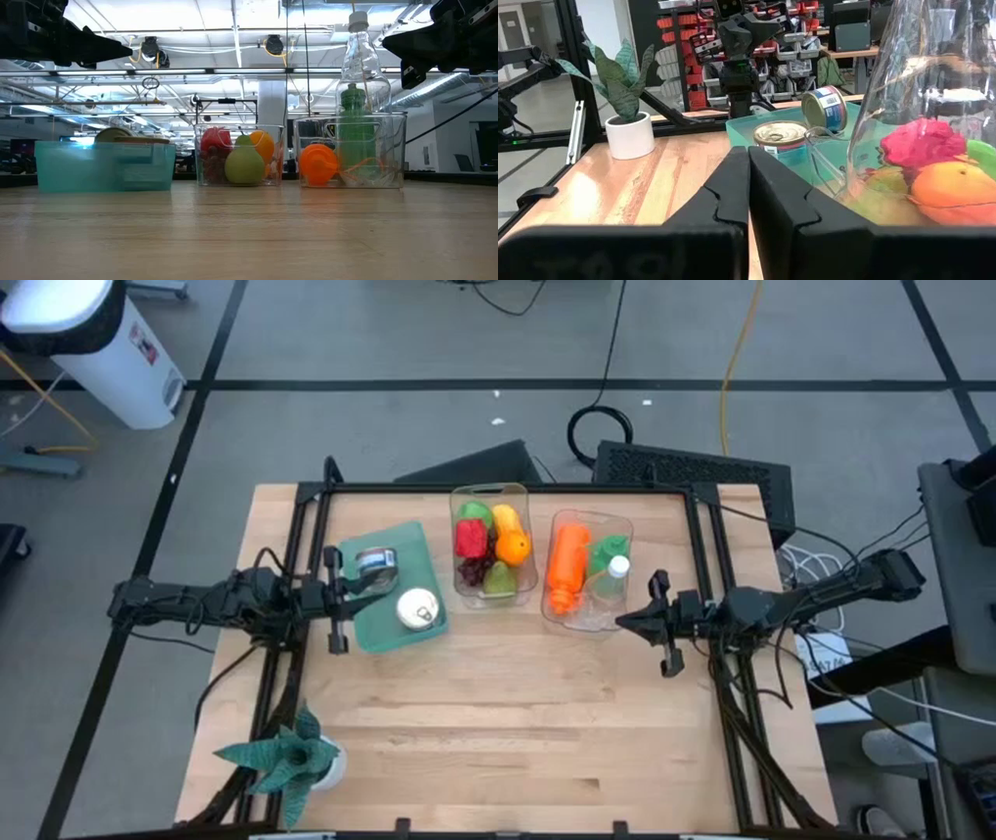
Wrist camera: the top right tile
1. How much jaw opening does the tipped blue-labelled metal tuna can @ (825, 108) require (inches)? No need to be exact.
About 3in
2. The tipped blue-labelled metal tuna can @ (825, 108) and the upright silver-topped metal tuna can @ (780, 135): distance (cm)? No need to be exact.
About 9cm
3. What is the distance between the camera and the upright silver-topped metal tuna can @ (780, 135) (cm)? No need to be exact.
About 46cm
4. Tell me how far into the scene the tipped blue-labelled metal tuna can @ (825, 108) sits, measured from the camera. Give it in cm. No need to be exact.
About 50cm
